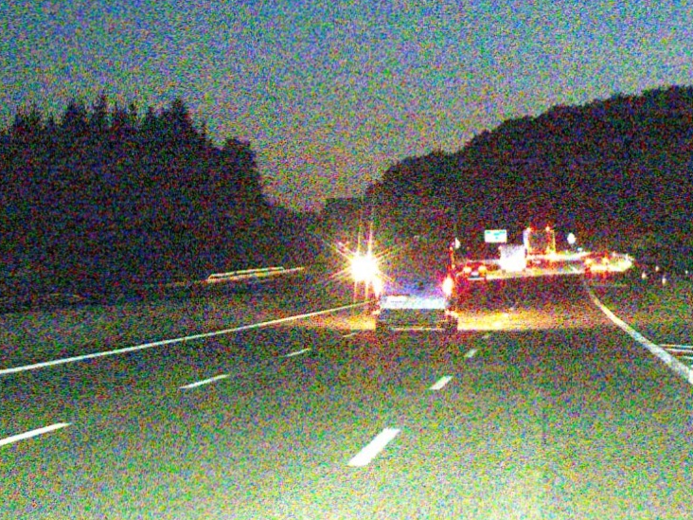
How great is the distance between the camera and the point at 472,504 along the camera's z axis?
868 inches

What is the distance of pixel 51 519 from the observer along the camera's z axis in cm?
2059

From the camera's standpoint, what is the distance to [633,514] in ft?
68.6

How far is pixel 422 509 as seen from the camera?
851 inches

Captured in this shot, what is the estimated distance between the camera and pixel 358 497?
2276 centimetres
